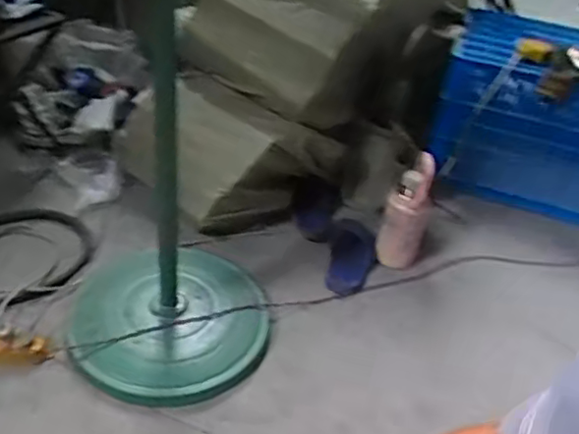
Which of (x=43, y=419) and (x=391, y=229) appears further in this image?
(x=391, y=229)

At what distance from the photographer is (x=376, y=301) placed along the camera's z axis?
1.45 m

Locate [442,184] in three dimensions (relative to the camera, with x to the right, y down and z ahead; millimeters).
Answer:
(457, -98, 1843)

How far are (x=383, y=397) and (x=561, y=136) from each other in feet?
3.21

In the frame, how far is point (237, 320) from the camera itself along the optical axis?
4.090ft

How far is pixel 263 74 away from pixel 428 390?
812mm

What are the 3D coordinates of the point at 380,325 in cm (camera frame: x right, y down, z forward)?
(20.5, 24.4, 137.9)

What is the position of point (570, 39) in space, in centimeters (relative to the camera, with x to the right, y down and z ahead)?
(86.4, -54.7, 192.3)

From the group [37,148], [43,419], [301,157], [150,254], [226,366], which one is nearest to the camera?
[43,419]

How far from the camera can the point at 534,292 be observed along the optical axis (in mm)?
1595

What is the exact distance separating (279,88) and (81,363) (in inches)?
32.07

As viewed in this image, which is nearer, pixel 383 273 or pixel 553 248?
pixel 383 273

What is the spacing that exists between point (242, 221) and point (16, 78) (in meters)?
0.81

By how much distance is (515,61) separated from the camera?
1.79 metres

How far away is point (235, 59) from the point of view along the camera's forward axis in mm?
1465

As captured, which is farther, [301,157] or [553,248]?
[553,248]

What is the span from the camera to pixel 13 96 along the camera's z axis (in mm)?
1771

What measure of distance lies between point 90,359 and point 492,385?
816mm

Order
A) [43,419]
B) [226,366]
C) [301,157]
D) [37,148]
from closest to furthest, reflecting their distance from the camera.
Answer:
[43,419] → [226,366] → [301,157] → [37,148]

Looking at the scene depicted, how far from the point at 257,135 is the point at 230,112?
0.10 meters

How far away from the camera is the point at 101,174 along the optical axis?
1.63 metres

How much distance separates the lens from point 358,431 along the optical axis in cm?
115.0

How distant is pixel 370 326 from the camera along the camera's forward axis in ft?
4.47
